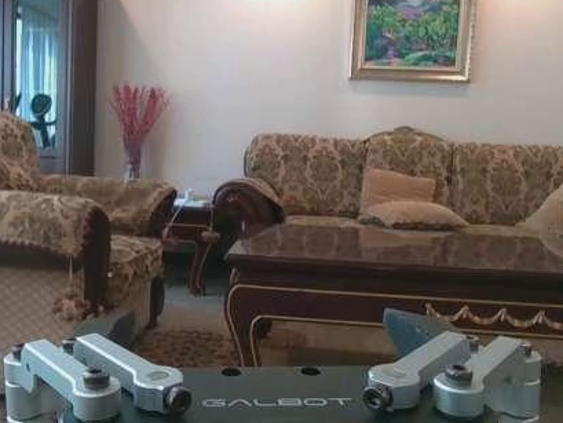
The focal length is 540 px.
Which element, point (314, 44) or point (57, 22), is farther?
point (314, 44)

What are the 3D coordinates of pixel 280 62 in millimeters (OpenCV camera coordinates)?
(-14, -1032, 3747)

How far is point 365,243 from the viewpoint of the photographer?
2034 millimetres

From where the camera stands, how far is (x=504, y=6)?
3.67 m

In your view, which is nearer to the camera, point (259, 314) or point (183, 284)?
point (259, 314)

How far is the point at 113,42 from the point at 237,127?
3.580 feet

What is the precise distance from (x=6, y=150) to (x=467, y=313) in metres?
1.85

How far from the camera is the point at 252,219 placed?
9.592ft

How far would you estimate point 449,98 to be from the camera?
3.74 m

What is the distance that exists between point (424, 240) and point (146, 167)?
7.462ft

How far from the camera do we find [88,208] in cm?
147.5

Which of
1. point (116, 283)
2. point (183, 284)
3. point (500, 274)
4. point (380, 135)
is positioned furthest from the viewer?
point (380, 135)

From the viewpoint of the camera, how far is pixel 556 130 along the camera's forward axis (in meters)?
3.73

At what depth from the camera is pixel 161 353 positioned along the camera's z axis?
7.129 feet

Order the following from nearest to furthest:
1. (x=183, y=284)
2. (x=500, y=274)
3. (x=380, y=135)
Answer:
(x=500, y=274)
(x=183, y=284)
(x=380, y=135)

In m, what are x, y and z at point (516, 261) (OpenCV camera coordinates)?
(0.757, 0.160, 1.831)

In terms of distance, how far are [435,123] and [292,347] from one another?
2089 millimetres

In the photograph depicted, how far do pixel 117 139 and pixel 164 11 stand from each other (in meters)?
0.97

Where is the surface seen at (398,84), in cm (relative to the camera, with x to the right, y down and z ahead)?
(78.7, -86.2, 374.3)

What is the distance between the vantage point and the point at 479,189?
11.295 feet

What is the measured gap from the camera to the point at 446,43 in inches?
145.66

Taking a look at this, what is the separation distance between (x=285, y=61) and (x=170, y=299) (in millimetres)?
1836

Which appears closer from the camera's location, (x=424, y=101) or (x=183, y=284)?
(x=183, y=284)
